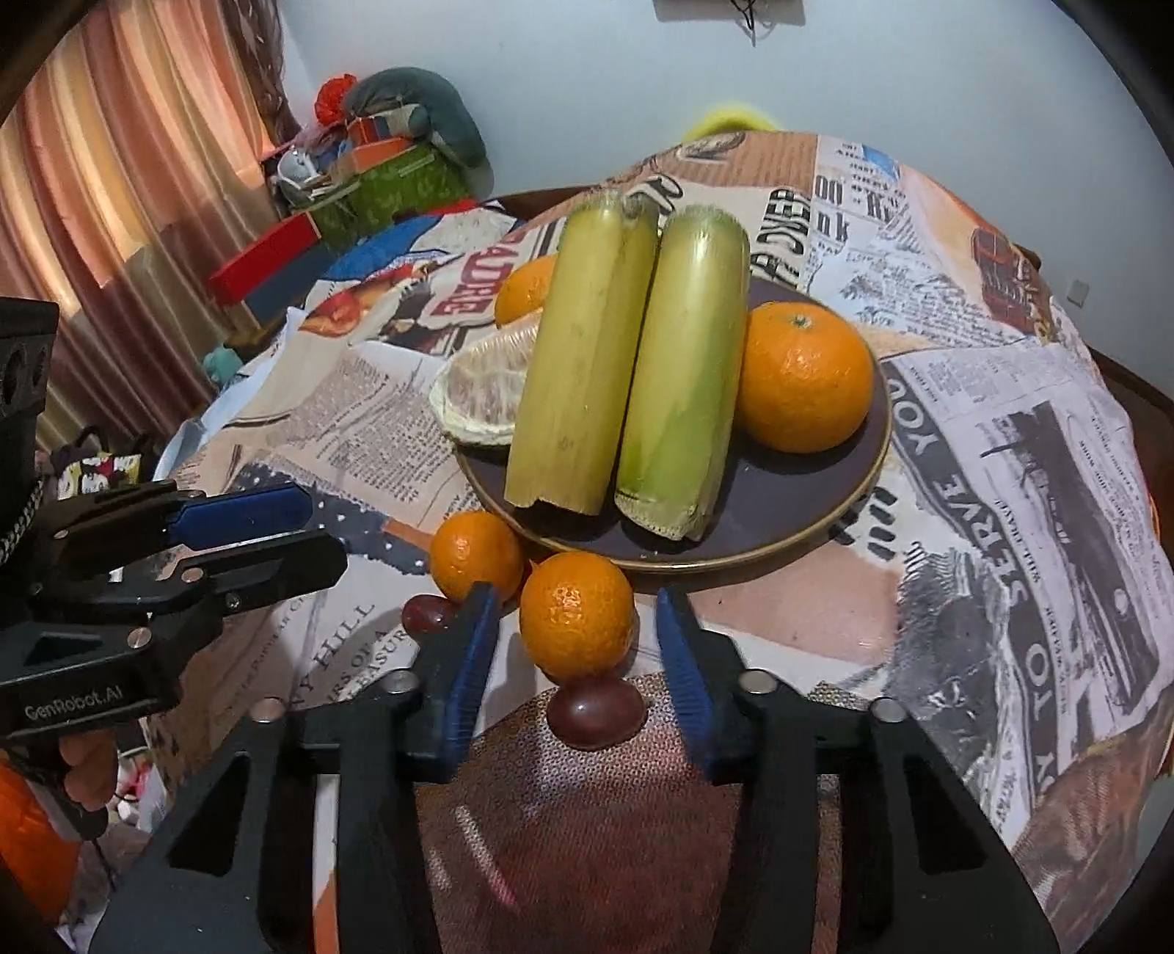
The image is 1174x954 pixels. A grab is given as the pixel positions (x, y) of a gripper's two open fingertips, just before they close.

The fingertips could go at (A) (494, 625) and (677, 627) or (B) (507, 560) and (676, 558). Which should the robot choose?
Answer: A

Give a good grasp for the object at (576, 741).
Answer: [[495, 660], [673, 649]]

